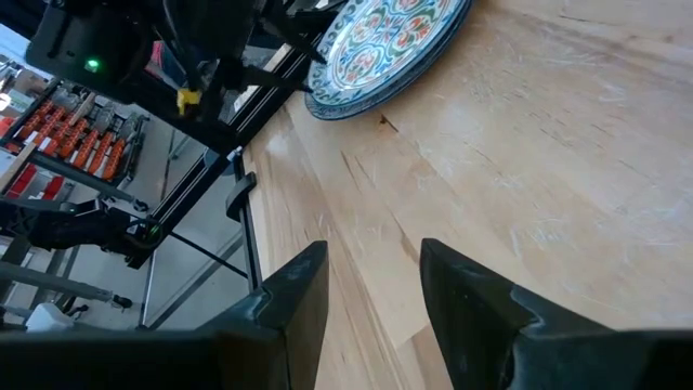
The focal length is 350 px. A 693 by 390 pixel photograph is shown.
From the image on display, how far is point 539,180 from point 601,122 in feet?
0.140

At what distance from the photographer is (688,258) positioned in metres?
0.138

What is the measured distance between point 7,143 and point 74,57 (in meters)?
3.672

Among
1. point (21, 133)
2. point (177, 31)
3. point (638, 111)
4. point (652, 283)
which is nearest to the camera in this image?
point (652, 283)

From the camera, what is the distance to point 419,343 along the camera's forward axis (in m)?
0.197

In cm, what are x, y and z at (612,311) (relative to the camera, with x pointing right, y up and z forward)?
(11.3, -5.0, 14.6)

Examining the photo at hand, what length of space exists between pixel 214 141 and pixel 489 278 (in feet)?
1.592

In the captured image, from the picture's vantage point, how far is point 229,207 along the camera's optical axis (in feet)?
1.460

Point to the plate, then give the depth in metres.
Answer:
(391, 43), 0.335 metres

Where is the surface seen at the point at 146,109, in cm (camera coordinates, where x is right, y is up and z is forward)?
(-25.4, 10.8, 44.4)

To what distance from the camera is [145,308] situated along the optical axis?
2253 mm

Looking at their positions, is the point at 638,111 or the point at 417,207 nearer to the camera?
the point at 638,111

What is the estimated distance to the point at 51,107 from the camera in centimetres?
335.9

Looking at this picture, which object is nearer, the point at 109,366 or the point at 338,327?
the point at 109,366

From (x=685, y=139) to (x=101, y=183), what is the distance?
410.1cm

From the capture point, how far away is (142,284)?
2.429m

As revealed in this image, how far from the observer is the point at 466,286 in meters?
0.075

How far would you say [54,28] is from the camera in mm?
262
